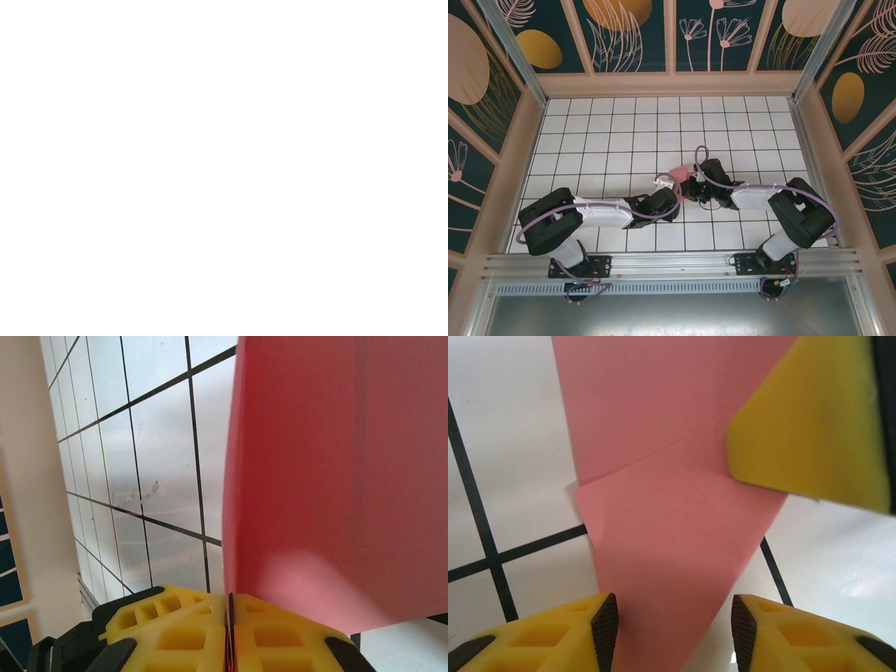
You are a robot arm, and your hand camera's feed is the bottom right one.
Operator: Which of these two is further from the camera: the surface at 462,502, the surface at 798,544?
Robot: The surface at 798,544
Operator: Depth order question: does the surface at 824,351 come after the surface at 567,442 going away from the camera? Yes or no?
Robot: No
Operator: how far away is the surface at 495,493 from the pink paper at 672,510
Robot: 2.6 in
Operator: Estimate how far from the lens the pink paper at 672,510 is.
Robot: 4.5 in
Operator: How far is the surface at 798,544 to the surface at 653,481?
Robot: 2.8 in
